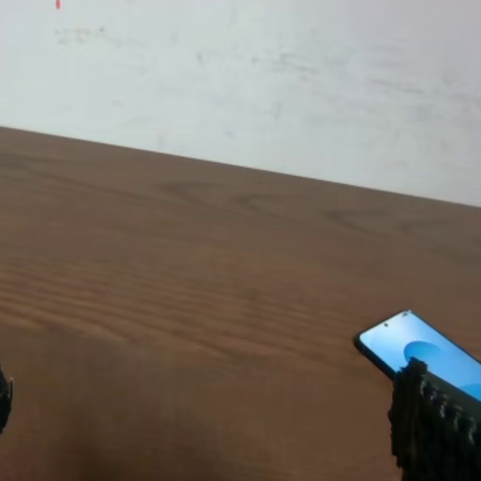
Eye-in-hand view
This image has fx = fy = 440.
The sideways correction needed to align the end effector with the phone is 16.3 cm to the right.
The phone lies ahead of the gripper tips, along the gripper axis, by 21.3 cm.
